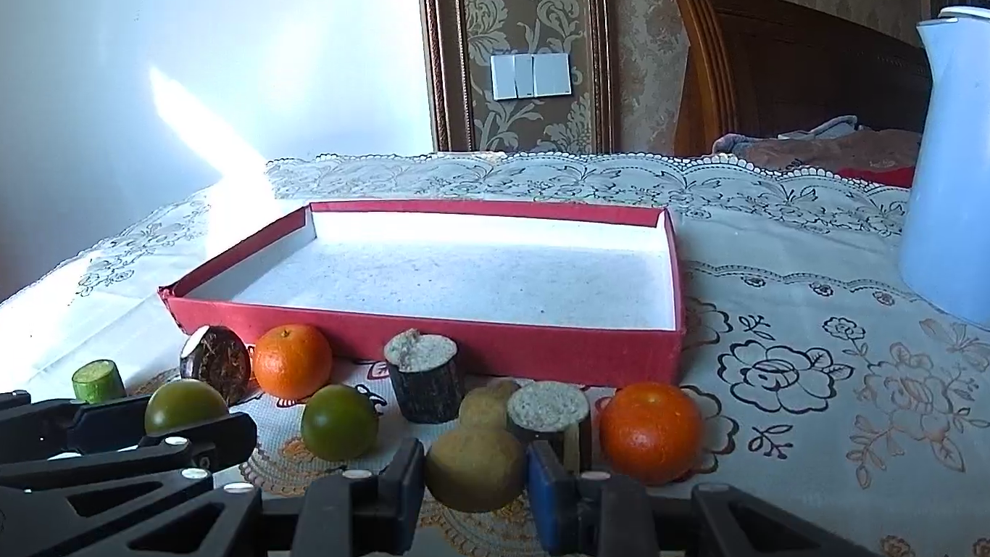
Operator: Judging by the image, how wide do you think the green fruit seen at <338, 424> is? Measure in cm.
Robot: 3.3 cm wide.
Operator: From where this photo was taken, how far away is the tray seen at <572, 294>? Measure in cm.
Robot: Depth: 34.8 cm.
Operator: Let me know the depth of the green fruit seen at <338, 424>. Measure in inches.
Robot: I'd say 8.6 in.
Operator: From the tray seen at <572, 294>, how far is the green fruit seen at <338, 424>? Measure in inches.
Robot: The distance is about 7.3 in.
